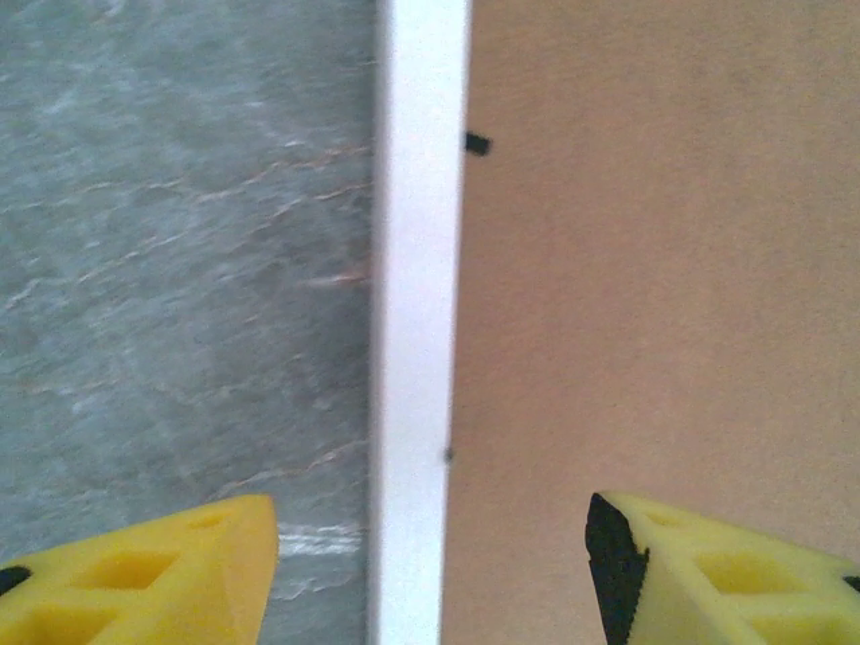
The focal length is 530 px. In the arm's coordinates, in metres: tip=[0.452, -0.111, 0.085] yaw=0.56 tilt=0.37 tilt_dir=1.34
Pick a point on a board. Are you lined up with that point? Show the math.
Board: pixel (645, 269)
Spot straight below the gripper: (385, 425)
Gap right in the picture ≈ 0.079 m
Gap up in the picture ≈ 0.036 m
Picture right, in the arm's axes = (cos(yaw), sin(yaw)) = (cos(0.56), sin(0.56)) = (0.847, 0.531)
Picture up, in the arm's axes = (-sin(yaw), cos(yaw)) = (-0.531, 0.847)
Move = gap right · picture right + gap up · picture up = 0.079 · (0.847, 0.531) + 0.036 · (-0.531, 0.847) = (0.048, 0.072) m
Target = tip + move = (0.452, -0.111) + (0.048, 0.072) = (0.500, -0.039) m
Length of the move = √(0.048² + 0.072²) = 0.087 m
Lined up (within 0.02 m)? 0.087 ≥ 0.02, so no
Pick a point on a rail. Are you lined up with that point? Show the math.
Rail: pixel (419, 336)
Spot straight below the gripper: (385, 425)
Gap right in the picture ≈ 0.010 m
Gap up in the picture ≈ 0.023 m
Picture right, in the arm's axes = (cos(yaw), sin(yaw)) = (cos(0.56), sin(0.56)) = (0.847, 0.531)
Picture up, in the arm's axes = (-sin(yaw), cos(yaw)) = (-0.531, 0.847)
Move = gap right · picture right + gap up · picture up = 0.010 · (0.847, 0.531) + 0.023 · (-0.531, 0.847) = (-0.004, 0.025) m
Target = tip + move = (0.452, -0.111) + (-0.004, 0.025) = (0.448, -0.086) m
Length of the move = √((-0.004)² + 0.025²) = 0.025 m
Lined up (within 0.02 m)? 0.025 ≥ 0.02, so no
